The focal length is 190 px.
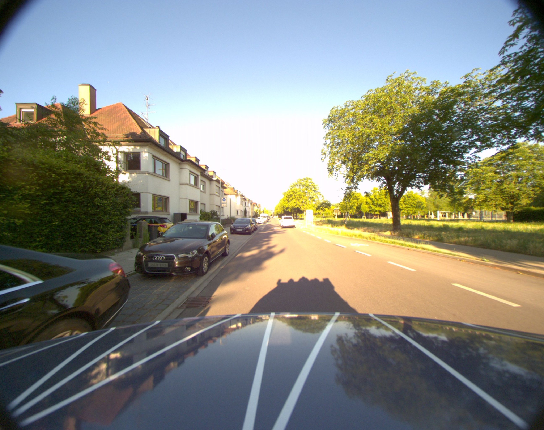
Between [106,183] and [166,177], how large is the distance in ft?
34.9

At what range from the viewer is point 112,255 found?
24.5ft

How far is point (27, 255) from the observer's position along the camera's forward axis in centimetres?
470

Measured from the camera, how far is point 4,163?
429cm

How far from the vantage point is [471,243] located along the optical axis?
27.3 ft

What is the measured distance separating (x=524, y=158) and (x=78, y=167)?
43.4 m

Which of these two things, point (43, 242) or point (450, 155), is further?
point (450, 155)

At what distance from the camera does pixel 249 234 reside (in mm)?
16409

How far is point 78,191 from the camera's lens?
5.66 metres

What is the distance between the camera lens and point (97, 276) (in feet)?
7.38

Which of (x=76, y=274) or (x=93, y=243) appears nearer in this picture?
(x=76, y=274)

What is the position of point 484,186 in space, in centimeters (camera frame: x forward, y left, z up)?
(2623, -2902, 423)

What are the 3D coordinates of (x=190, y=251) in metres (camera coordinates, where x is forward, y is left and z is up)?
(4.86, 2.09, -0.87)

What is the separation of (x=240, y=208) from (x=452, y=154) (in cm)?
4115

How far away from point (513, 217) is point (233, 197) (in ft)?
170

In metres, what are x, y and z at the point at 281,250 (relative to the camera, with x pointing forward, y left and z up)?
(9.31, -0.40, -1.62)

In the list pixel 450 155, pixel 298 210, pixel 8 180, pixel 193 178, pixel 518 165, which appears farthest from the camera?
pixel 298 210

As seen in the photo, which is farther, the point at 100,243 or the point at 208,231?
the point at 100,243

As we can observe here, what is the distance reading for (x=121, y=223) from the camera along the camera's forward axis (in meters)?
7.63

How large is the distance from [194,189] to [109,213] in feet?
46.5

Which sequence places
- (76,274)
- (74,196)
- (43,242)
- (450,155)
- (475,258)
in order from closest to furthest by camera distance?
1. (76,274)
2. (43,242)
3. (74,196)
4. (475,258)
5. (450,155)

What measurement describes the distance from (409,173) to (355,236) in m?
5.86

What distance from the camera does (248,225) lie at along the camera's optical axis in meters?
16.5
